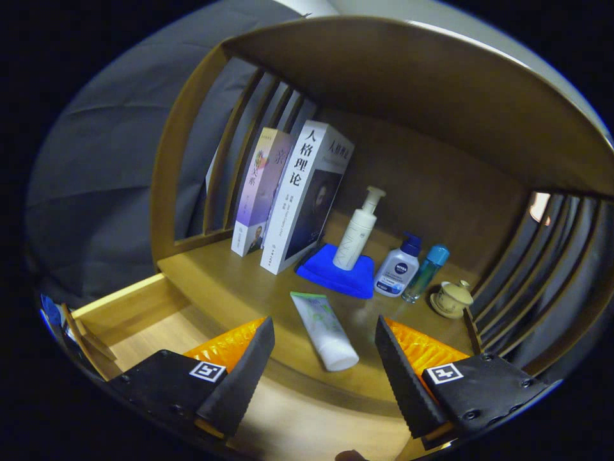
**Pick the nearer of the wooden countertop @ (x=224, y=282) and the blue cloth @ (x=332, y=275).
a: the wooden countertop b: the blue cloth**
a

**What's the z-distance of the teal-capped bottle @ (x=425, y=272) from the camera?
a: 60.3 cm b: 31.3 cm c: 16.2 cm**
b

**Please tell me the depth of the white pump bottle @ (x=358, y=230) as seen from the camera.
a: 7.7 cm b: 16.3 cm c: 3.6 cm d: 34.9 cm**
d

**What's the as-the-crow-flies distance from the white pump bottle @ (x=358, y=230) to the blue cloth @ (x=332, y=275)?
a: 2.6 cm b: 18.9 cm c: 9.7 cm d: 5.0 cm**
c

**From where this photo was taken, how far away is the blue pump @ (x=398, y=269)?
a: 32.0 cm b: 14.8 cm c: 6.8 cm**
a

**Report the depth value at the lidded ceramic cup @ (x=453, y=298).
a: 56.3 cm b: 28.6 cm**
b

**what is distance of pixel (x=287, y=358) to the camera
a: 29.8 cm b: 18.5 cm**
b

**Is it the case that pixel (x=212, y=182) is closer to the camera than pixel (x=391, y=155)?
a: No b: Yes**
b

